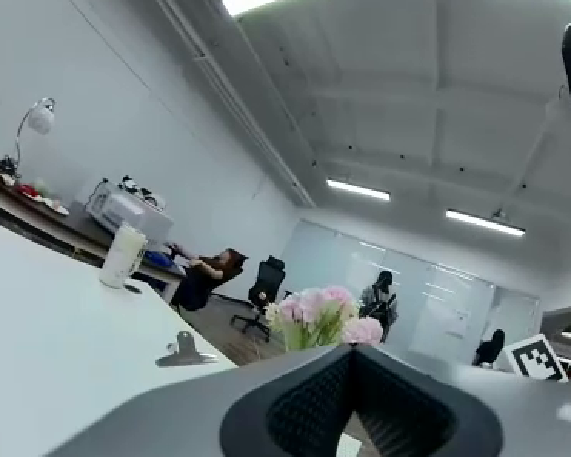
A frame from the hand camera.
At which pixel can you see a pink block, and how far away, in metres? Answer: This photo doesn't show any pink block.
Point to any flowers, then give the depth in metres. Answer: [323, 313], 0.32 m
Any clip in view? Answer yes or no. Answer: yes
